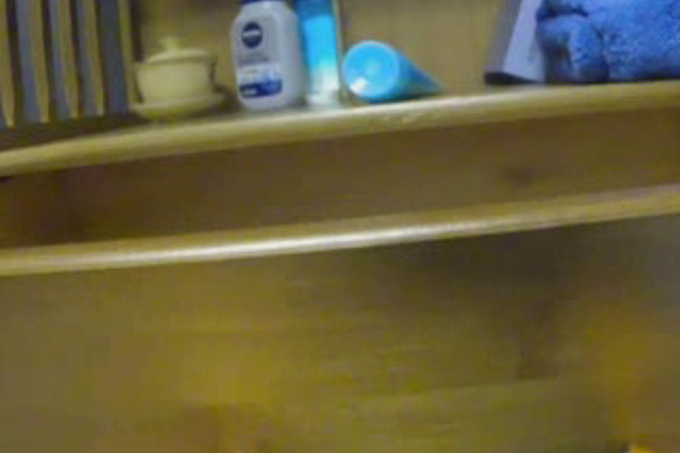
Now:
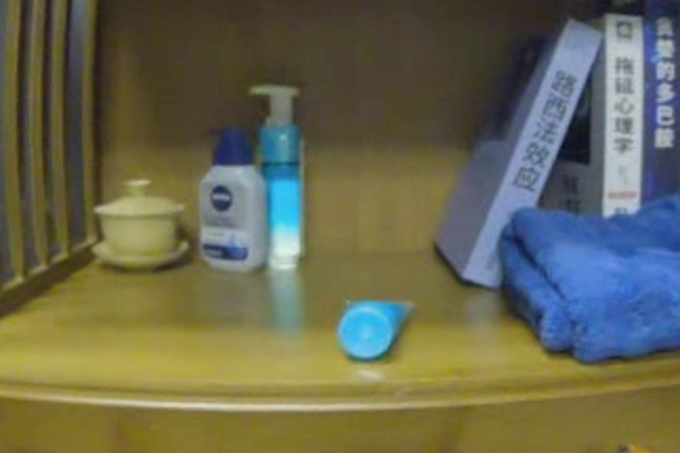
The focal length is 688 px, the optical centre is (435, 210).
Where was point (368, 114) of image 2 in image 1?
out of view
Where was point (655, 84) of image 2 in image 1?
out of view
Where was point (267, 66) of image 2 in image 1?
out of view
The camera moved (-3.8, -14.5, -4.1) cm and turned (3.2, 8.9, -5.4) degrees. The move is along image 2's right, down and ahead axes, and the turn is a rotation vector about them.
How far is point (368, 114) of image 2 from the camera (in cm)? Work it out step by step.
Same point in image 1: out of view, so can't triangulate
Depth ~ 67.6 cm
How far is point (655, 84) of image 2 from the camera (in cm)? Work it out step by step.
Same point in image 1: out of view, so can't triangulate
Depth ~ 53.9 cm
